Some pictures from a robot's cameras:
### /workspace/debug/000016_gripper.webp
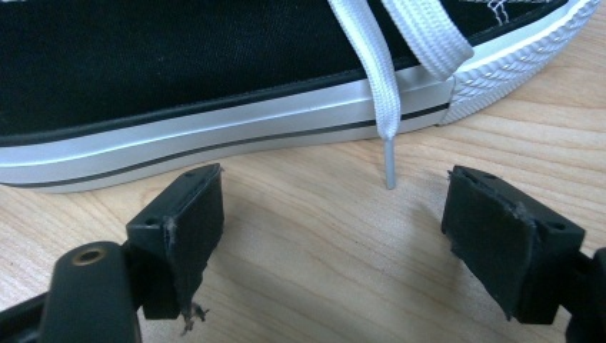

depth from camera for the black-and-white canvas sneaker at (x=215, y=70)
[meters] Depth: 0.087 m.
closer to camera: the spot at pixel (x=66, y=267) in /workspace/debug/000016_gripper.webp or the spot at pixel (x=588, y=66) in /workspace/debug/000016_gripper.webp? The spot at pixel (x=66, y=267) in /workspace/debug/000016_gripper.webp is nearer.
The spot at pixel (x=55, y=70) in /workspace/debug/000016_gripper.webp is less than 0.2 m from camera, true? yes
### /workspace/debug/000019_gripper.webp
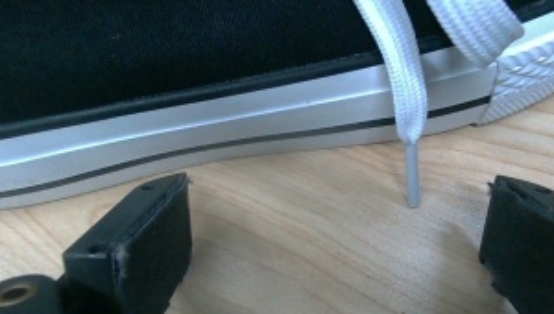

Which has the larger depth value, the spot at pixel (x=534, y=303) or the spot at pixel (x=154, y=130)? The spot at pixel (x=154, y=130) is deeper.
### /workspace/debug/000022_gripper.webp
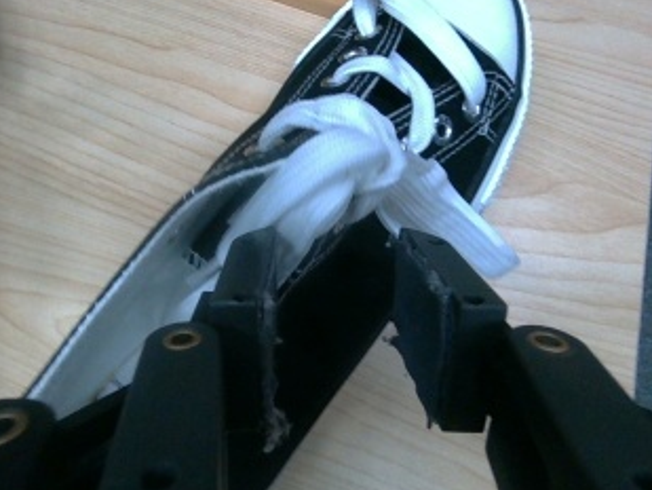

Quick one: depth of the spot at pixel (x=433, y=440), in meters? Close to 0.169 m.
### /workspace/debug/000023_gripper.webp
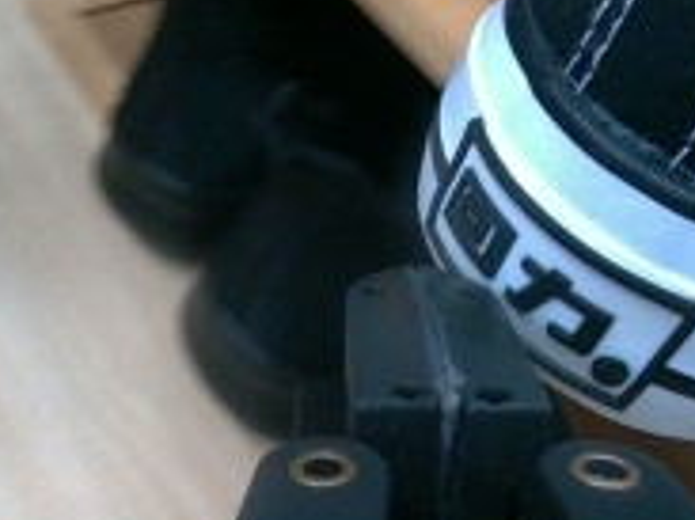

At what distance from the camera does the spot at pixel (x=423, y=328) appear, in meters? It's about 0.098 m away.
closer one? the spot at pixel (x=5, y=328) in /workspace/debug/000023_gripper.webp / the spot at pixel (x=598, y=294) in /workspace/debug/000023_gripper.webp The spot at pixel (x=598, y=294) in /workspace/debug/000023_gripper.webp is closest.
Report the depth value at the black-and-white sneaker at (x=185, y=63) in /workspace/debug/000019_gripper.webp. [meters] It's 0.089 m away.
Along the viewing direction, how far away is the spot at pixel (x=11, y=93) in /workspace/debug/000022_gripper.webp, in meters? Roughly 0.189 m.
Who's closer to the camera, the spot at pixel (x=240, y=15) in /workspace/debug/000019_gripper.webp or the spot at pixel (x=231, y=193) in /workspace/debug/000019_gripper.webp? The spot at pixel (x=240, y=15) in /workspace/debug/000019_gripper.webp.
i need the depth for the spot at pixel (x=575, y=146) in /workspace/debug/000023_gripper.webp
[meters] It's about 0.122 m away.
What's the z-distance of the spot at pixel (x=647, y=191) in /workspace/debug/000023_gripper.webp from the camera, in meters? The spot at pixel (x=647, y=191) in /workspace/debug/000023_gripper.webp sits about 0.117 m away.
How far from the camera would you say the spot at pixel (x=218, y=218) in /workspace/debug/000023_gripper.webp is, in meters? Approximately 0.321 m.
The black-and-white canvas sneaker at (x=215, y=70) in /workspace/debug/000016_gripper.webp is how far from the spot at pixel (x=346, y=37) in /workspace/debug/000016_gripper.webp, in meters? Straight line: 0.039 m.
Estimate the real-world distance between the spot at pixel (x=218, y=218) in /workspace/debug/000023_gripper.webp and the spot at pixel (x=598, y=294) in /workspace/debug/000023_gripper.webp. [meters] I'd say 0.217 m.
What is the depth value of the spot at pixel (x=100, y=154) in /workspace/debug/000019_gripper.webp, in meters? Roughly 0.098 m.
